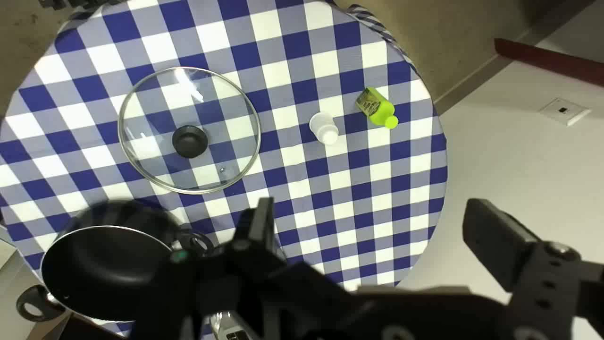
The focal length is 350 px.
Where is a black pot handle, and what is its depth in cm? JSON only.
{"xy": [32, 296], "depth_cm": 64.5}
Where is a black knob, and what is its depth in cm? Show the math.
Position in the image: (189, 138)
Edges: (174, 148), (205, 133)
Size in the image = √((205 − 174)² + (148 − 133)²) = 34 px
True size ≈ 5.5 cm
Distance = focal length × true size / size in the image = 350 × 5.5 / 34 = 56.6 cm
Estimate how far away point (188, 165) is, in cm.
65.1
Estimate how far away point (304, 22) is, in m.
0.556
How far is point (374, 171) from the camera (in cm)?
71.6
